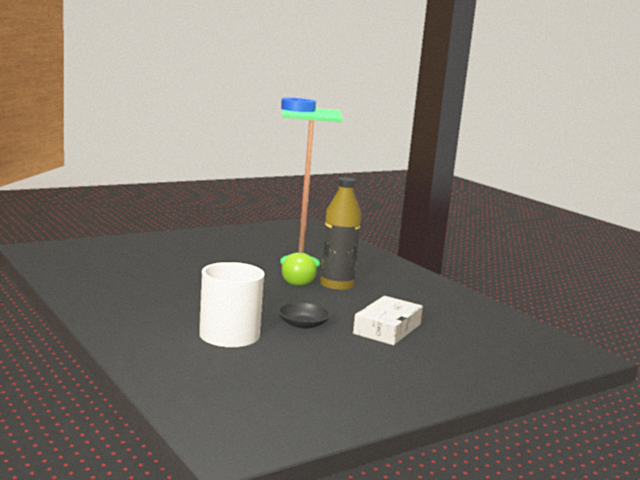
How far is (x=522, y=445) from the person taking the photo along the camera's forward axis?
2.736 meters

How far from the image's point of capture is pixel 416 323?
1.302 metres

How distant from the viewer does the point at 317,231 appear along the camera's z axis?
1.823 m

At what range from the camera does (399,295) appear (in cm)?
145.0

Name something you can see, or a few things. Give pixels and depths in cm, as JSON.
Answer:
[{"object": "bowl", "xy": [304, 314], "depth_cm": 130.6}, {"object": "mug", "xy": [231, 304], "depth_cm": 115.4}]

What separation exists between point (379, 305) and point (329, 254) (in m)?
0.186

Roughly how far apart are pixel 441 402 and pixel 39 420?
1.944 meters

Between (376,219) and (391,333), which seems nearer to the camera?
(391,333)

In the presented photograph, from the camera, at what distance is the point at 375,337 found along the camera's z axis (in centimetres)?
124.1

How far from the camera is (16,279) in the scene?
141.9 centimetres

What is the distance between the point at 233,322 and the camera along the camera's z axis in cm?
116.3

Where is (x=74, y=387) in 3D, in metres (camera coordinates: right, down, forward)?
(-0.877, 0.527, 2.868)

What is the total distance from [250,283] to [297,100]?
1.591 ft

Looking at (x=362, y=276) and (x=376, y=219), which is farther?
(x=376, y=219)

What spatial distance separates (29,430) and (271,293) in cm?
152.5

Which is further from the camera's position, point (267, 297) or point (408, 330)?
point (267, 297)

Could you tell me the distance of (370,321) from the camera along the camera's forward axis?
1240 mm

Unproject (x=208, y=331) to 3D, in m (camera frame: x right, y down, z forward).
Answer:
(-0.163, 0.134, 1.177)
